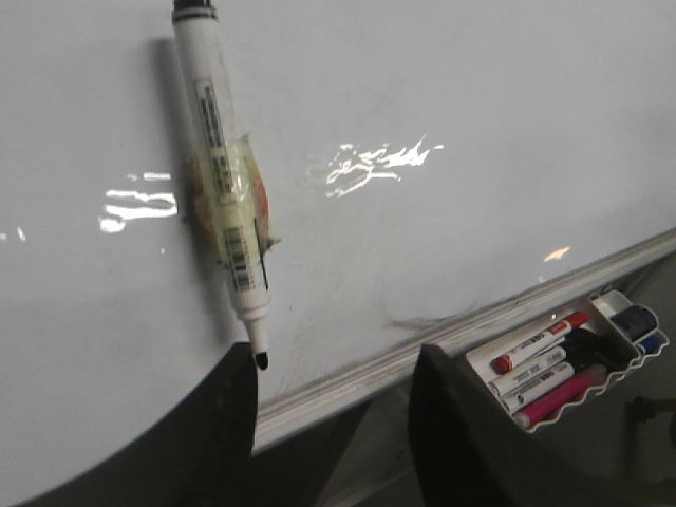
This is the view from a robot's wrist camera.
From the camera's viewpoint, the farther of the marker near (221, 201) and the spot at pixel (617, 119) is the spot at pixel (617, 119).
A straight line from the spot at pixel (98, 40) to the marker near (221, 201) would be 7.5cm long.
Of the spot at pixel (494, 443) and the spot at pixel (98, 40), the more distant from the viewpoint is the spot at pixel (98, 40).
The camera is separated from the spot at pixel (22, 117) by 18.2cm.
The z-distance from the camera to the spot at pixel (206, 418) is 8.0cm.
The picture puts the spot at pixel (388, 38) at a depth of 25.5cm.
The real-world distance between the spot at pixel (494, 443) and the spot at pixel (262, 355) is approximately 13.8cm.
The z-distance from the camera to the spot at pixel (262, 355) is 20.3cm.
